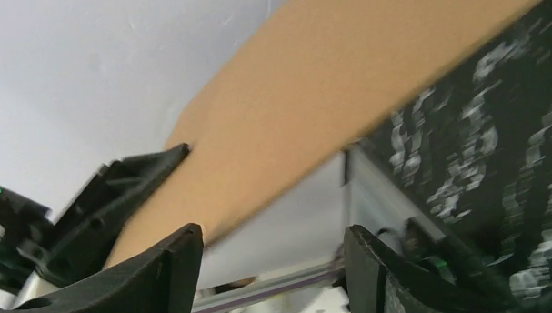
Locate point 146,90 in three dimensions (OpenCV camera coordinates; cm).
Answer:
(-19.0, -9.6, 59.8)

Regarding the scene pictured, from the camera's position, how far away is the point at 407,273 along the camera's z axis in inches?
3.53

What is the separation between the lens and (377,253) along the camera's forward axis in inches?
4.08

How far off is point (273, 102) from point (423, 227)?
431 mm

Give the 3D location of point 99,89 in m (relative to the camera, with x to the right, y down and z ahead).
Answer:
(-0.252, -0.095, 0.581)

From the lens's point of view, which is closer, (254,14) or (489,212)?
(489,212)

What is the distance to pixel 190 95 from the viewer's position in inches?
24.40

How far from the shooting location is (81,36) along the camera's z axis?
0.542 metres

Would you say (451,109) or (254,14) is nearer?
(451,109)

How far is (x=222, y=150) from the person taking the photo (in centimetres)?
21.6

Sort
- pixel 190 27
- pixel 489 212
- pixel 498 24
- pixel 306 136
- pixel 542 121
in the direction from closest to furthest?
1. pixel 498 24
2. pixel 306 136
3. pixel 542 121
4. pixel 489 212
5. pixel 190 27

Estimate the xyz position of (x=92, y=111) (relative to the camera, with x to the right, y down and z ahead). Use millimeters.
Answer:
(-268, -65, 592)

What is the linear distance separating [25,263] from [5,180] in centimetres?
35.4

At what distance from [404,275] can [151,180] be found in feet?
0.692

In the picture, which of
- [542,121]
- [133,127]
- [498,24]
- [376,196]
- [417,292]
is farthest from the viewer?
[376,196]

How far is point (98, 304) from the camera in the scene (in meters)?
0.071

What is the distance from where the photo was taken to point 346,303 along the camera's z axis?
0.456m

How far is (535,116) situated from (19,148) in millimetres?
657

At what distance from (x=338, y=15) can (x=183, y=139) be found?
15.8 cm

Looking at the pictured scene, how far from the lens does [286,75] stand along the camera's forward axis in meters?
0.215

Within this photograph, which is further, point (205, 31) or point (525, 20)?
point (205, 31)

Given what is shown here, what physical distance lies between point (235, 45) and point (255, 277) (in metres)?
0.493

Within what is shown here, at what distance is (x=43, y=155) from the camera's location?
0.605 m
